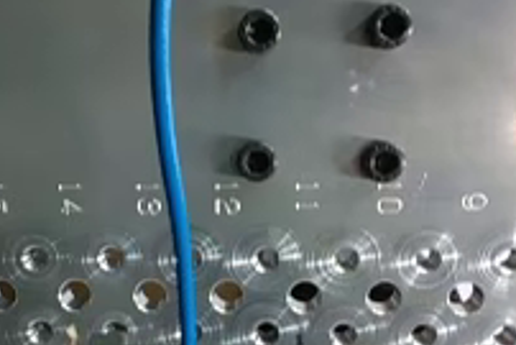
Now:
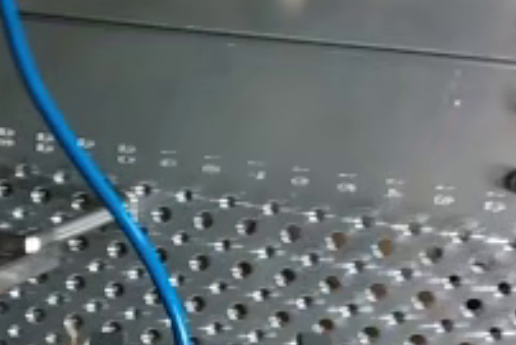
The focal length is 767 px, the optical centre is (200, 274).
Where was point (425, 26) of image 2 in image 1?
out of view
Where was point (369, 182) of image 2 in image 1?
[29, 193]
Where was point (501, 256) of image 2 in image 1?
[257, 282]
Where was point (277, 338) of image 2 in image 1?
out of view
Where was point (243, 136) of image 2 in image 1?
out of view
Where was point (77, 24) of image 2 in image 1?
out of view
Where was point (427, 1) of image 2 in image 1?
out of view
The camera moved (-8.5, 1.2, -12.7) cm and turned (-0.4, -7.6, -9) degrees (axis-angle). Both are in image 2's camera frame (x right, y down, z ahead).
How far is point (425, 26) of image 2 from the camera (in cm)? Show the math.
Same point in image 1: out of view, so can't triangulate
Depth by eye ≈ 30.8 cm
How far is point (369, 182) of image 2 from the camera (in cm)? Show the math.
Same point in image 1: (29, 193)
Lens distortion: small
Corrected for the turn = (29, 193) rotated by (0.4, 7.6, 9) degrees = (148, 172)
Disparity in x = 148 - 369 = -221 px
Pixels from centre = 148 - 200 = -52 px
Depth = (focal length * move right - pixels from centre * move ahead) / disparity = (767 * (-8.5) - (-52) * (-12.7)) / (-221) = (-6519.5 - 660.4) / (-221) = -7179.9 / (-221) = 32.5 cm
